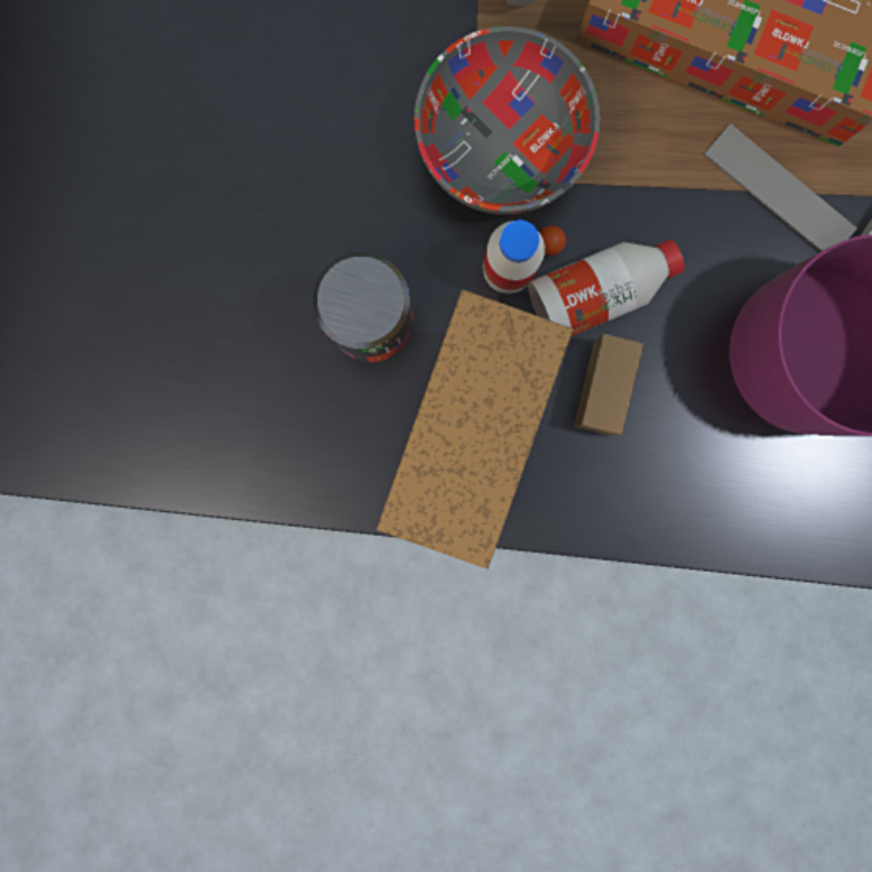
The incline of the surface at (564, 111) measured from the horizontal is 46 deg.
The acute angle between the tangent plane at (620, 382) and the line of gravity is 90 deg.
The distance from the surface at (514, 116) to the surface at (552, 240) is 12.0 cm.
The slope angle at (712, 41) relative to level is 1 deg.
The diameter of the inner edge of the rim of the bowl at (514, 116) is 14.5 cm.
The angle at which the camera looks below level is 89 deg.
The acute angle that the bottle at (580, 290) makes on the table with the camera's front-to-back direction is 68 deg.
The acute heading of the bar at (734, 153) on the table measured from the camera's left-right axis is 40 deg.
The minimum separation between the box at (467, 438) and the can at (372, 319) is 3.6 cm.
